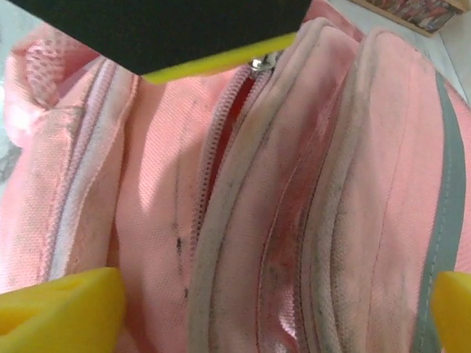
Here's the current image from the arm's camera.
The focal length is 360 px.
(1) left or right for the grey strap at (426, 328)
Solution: The grey strap at (426, 328)? right.
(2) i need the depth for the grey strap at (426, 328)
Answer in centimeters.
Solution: Around 10.3 centimeters.
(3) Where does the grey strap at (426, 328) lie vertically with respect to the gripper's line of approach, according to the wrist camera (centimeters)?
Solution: 1.8 centimeters down.
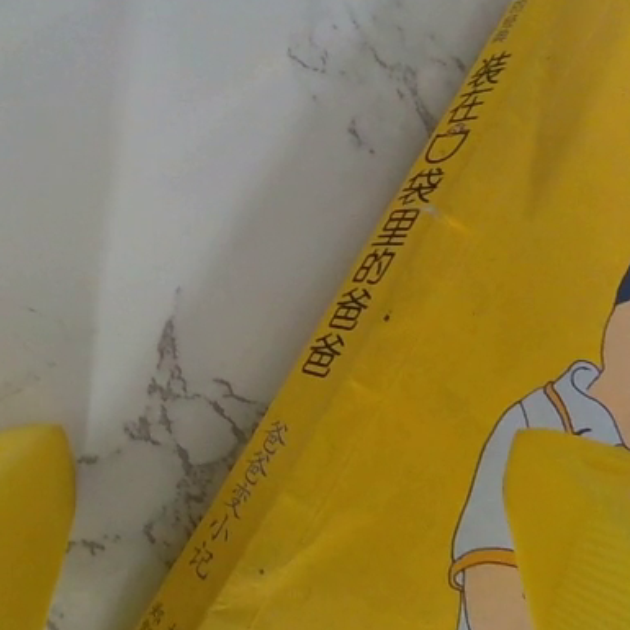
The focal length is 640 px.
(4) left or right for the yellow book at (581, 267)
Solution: The yellow book at (581, 267)? right.
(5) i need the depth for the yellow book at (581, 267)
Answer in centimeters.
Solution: Around 10.8 centimeters.
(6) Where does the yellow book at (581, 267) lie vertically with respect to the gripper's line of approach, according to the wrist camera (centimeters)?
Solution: 1.9 centimeters up.
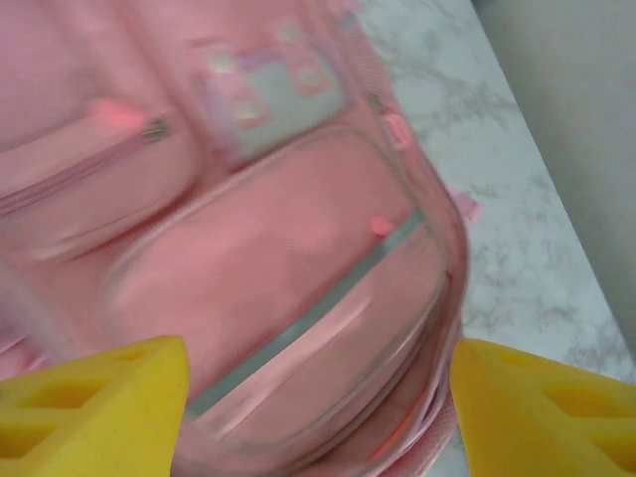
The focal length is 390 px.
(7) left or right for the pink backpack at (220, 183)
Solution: The pink backpack at (220, 183)? left.
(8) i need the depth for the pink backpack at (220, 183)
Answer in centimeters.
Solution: Around 24.7 centimeters.
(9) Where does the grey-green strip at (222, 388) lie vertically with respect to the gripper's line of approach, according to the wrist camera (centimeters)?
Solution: 9.6 centimeters down.
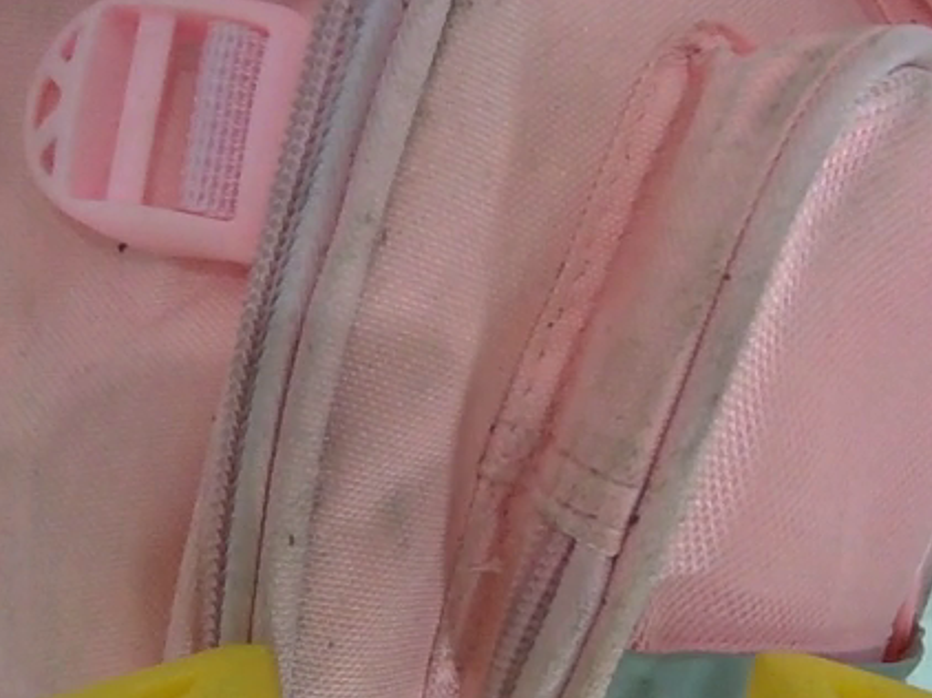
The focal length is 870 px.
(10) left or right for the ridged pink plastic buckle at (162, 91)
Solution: The ridged pink plastic buckle at (162, 91)? left.
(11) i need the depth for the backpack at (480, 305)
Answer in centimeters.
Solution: Around 11.2 centimeters.
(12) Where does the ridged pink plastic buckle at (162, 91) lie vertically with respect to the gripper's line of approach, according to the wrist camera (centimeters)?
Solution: 5.4 centimeters up.
